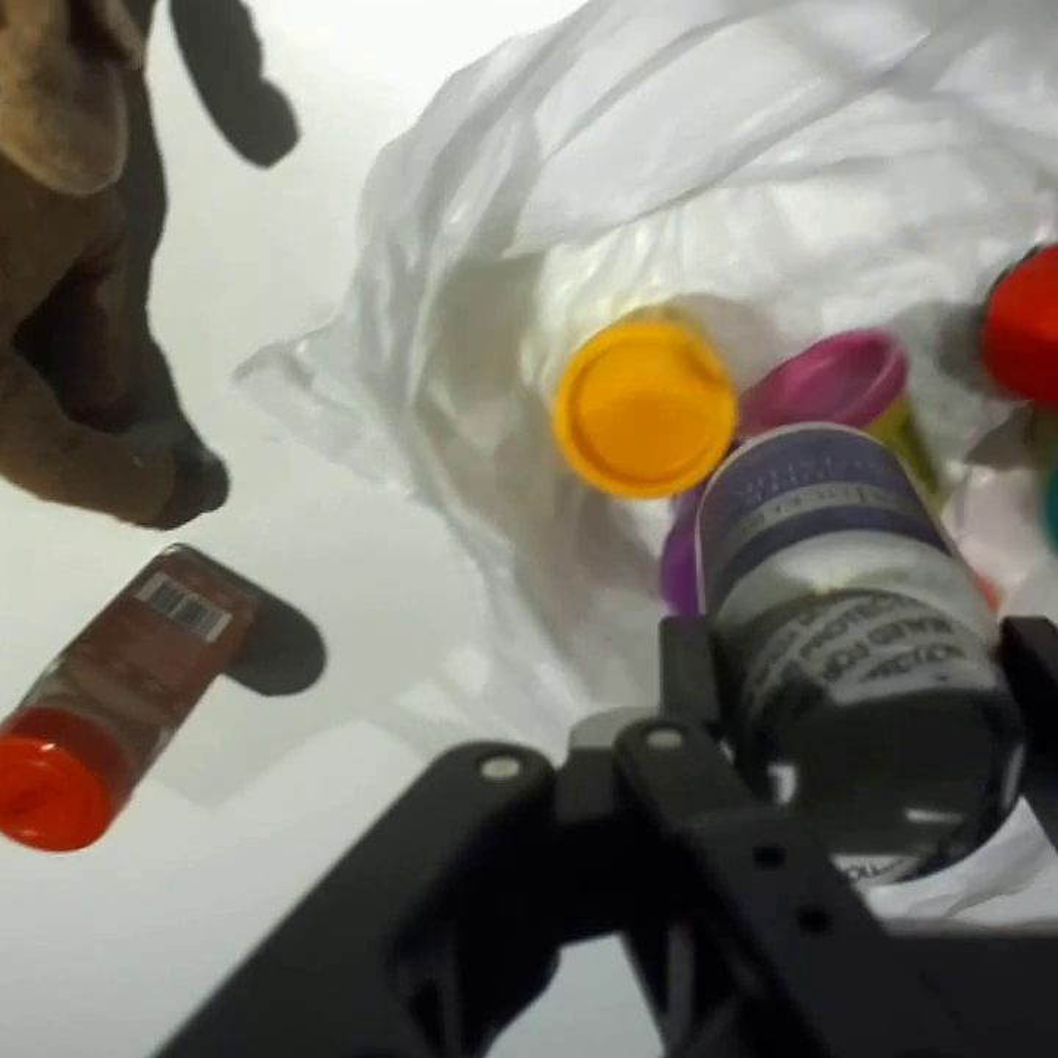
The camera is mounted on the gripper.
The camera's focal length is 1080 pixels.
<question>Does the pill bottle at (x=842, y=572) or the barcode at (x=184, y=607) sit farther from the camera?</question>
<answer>The barcode is the farther one.</answer>
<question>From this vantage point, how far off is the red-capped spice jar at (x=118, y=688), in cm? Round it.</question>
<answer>Somewhere near 33 cm.</answer>
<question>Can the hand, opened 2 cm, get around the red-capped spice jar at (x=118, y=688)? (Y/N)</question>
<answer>N</answer>
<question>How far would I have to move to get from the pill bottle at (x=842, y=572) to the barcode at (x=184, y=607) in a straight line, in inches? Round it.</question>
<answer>roughly 12 in</answer>
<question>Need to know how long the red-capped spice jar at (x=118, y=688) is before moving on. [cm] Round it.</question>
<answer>It comes to about 11 cm.</answer>
